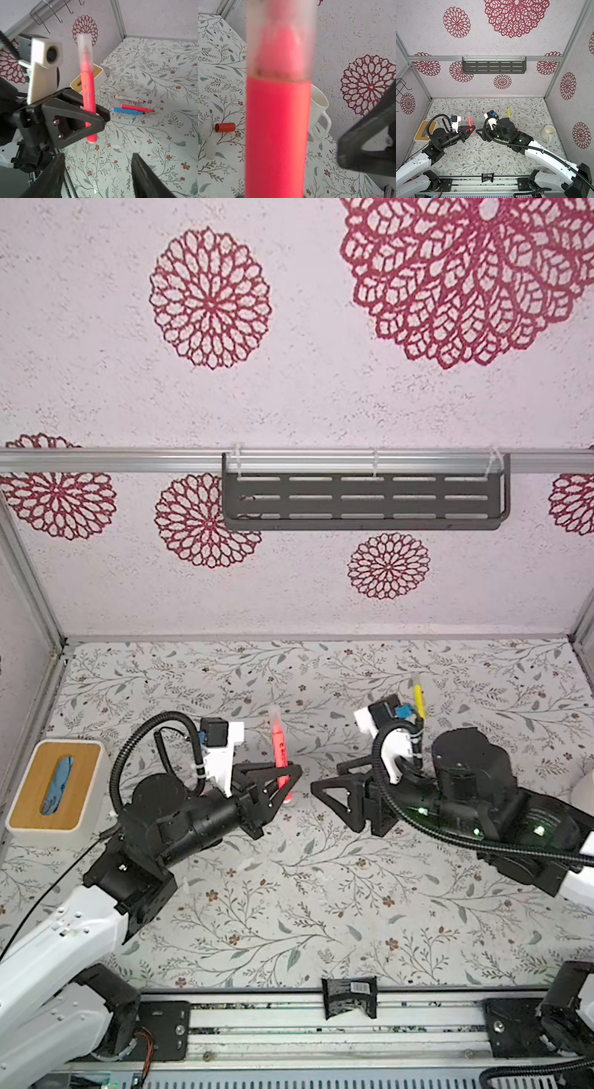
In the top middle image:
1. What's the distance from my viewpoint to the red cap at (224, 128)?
about 48.2cm
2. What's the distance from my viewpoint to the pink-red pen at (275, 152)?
about 6.1cm
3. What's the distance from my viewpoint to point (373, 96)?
about 75.0cm
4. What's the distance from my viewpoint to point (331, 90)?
about 79.6cm
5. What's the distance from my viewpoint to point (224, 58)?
about 66.6cm
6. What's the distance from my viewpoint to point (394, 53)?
about 70.4cm
